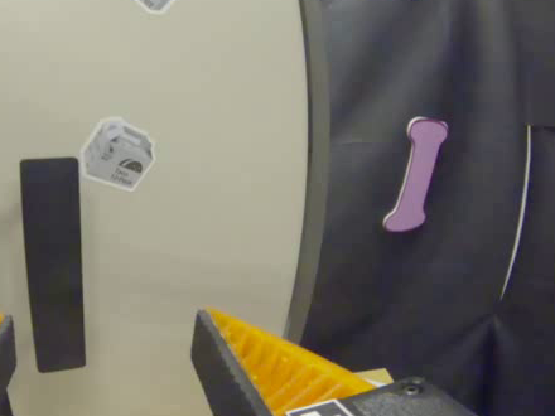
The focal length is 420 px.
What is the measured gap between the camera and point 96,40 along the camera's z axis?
21.7 centimetres

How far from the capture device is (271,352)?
12.7cm

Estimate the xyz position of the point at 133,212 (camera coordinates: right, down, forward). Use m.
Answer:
(-0.095, 0.004, 0.256)

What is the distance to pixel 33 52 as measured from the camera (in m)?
0.199

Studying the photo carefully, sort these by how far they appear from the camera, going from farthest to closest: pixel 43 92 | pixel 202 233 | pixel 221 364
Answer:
1. pixel 202 233
2. pixel 43 92
3. pixel 221 364

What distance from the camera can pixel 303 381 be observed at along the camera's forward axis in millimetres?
111

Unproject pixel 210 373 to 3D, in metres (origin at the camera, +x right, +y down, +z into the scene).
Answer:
(-0.017, 0.065, 0.129)

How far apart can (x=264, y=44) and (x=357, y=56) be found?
62.1 centimetres

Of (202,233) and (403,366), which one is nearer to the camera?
(202,233)

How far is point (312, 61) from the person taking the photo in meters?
0.283

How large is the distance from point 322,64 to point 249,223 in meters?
0.142

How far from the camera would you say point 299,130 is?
297mm

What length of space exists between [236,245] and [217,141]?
0.281 feet

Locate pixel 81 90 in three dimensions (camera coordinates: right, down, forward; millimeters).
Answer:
(-119, -85, 220)

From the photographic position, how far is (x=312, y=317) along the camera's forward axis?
95.3cm

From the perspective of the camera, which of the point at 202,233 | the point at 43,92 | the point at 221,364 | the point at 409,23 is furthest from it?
the point at 409,23

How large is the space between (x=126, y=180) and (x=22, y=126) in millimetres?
80

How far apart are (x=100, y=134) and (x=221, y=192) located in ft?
0.312

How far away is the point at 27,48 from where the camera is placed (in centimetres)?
19.7

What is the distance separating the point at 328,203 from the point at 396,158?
192 millimetres

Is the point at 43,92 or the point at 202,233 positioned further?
the point at 202,233

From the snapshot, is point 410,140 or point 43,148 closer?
point 43,148

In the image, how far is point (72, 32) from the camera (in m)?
0.208
